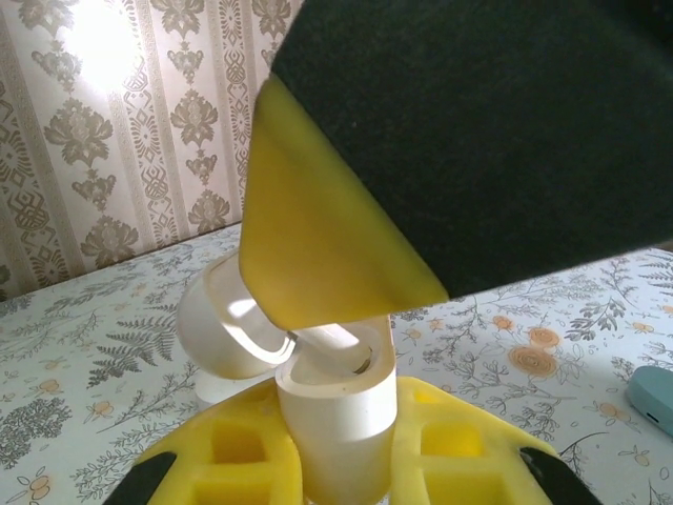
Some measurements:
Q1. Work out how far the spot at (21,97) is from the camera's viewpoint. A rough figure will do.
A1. Roughly 41cm.

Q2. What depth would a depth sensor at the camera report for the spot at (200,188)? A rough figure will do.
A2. I'd estimate 59cm.

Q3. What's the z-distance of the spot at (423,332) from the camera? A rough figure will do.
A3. Estimated at 39cm.

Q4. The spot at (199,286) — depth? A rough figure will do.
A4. Approximately 6cm.

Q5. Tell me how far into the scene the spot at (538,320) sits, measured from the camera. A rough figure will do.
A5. 41cm.

